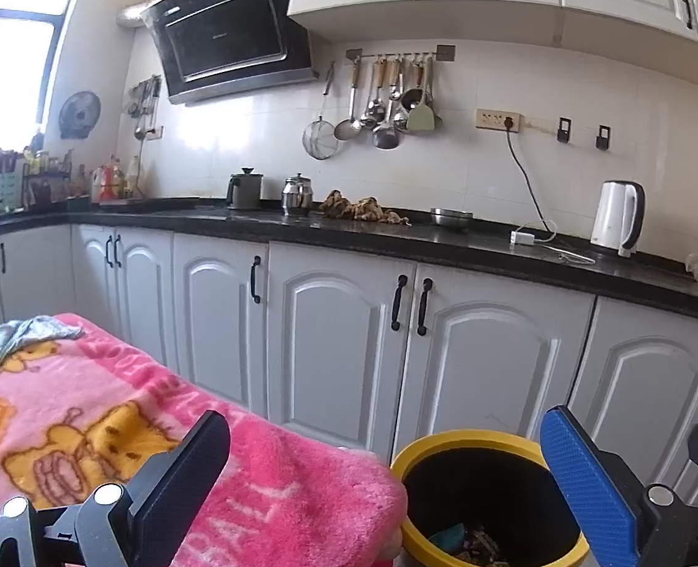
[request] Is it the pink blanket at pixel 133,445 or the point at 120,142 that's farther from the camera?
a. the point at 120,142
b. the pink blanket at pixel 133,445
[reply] a.
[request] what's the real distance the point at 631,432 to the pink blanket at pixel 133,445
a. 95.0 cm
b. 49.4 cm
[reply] a.
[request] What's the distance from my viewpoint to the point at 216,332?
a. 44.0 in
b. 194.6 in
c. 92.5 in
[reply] a.
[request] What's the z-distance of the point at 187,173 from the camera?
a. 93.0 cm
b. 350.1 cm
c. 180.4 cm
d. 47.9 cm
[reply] c.
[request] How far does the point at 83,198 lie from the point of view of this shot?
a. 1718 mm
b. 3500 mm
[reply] a.
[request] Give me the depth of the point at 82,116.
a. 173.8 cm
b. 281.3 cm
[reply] a.
